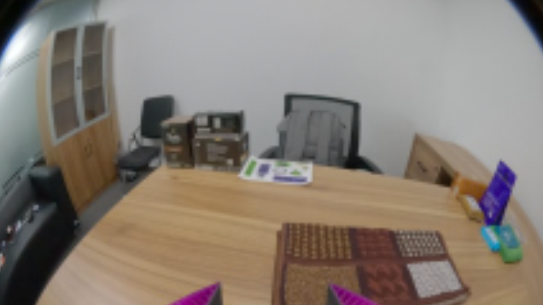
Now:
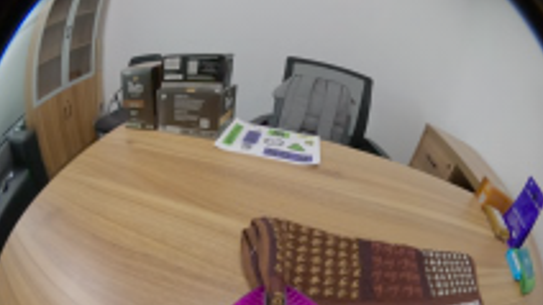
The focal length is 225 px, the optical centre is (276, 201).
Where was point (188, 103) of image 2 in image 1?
[217, 149]
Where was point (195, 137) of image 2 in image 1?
[224, 171]
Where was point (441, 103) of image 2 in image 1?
[430, 111]
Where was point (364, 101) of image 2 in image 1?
[355, 124]
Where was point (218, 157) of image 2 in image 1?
[243, 185]
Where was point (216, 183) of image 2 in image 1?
[244, 201]
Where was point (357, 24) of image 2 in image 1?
[343, 51]
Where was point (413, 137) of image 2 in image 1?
[408, 147]
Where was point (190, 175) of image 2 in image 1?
[226, 197]
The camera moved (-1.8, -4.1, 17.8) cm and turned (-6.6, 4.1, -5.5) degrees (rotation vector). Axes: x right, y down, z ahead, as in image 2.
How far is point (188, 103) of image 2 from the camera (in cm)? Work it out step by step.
Same point in image 1: (217, 149)
Lens distortion: too large to triangulate
Depth ~ 36.9 cm
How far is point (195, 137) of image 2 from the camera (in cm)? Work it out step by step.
Same point in image 1: (224, 171)
Lens distortion: too large to triangulate
Depth ~ 40.9 cm
